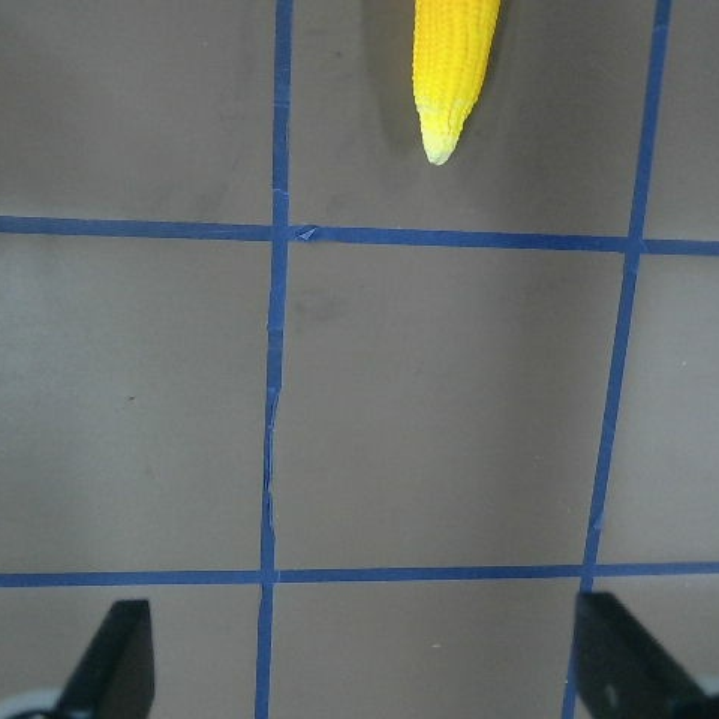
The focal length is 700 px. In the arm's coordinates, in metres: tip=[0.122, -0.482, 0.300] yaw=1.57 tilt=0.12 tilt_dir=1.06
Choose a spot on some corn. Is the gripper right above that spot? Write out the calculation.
Corn: at (451, 29)
Spot straight below the gripper: (281, 376)
Gap right in the picture: about 0.098 m
Gap up in the picture: about 0.200 m
Picture right, in the arm's axes = (cos(yaw), sin(yaw)) = (cos(1.57), sin(1.57)) = (0.001, 1.000)
Picture up, in the arm's axes = (-sin(yaw), cos(yaw)) = (-1.000, 0.001)
Move = gap right * picture right + gap up * picture up = 0.098 * (0.001, 1.000) + 0.200 * (-1.000, 0.001) = (-0.200, 0.098) m
Goal = tip + move = (0.122, -0.482) + (-0.200, 0.098) = (-0.078, -0.384) m
Length of the move = sqrt((-0.200)^2 + 0.098^2) = 0.223 m
Lined up (within 0.02 m)? 0.223 >= 0.02, so no
